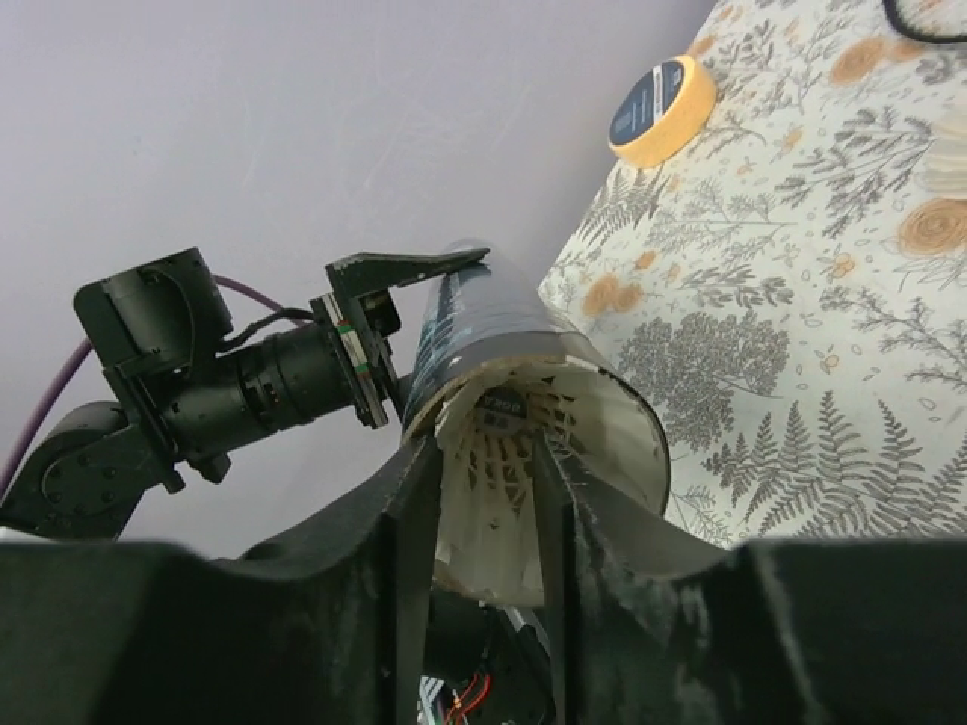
does the tool need to go right to center on the white feather shuttlecock @ (945, 159)
1) Yes 2) No
Answer: 1) Yes
How far forward must the end effector still travel before its fingertips draw even with the white feather shuttlecock @ (945, 159)?
1) 0.374 m 2) 0.603 m 3) 0.232 m
Answer: 3) 0.232 m
